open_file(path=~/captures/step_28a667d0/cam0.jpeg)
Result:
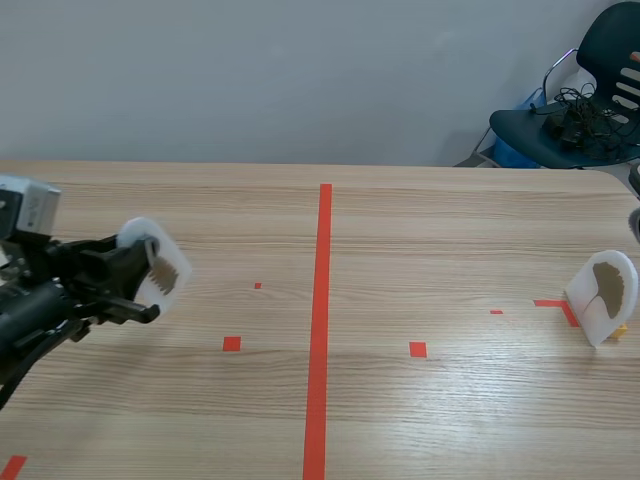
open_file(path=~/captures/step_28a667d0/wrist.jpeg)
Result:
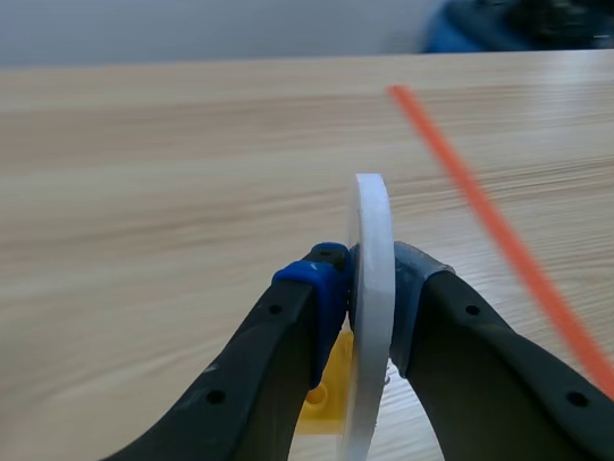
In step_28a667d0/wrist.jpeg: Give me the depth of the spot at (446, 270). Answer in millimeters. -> approx. 130 mm
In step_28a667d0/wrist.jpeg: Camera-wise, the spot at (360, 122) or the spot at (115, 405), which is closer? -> the spot at (115, 405)
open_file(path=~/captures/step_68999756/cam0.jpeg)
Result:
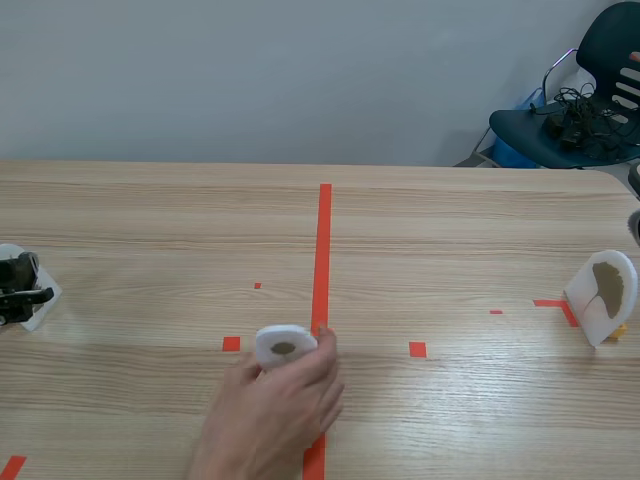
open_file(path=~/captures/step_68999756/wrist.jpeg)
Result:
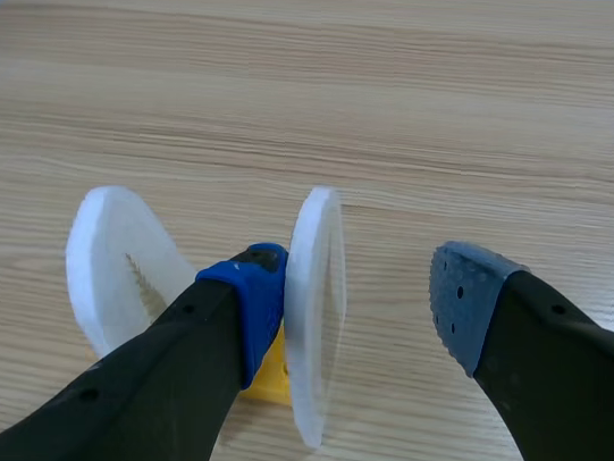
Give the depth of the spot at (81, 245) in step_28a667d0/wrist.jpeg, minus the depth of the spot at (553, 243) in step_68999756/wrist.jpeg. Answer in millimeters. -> 50 mm
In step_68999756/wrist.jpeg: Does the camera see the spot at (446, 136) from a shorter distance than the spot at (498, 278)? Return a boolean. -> false
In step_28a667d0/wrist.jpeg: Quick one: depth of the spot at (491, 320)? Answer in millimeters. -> approx. 106 mm
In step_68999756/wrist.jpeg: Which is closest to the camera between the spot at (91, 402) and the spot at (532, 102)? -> the spot at (91, 402)
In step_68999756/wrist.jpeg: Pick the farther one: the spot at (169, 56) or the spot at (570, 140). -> the spot at (169, 56)
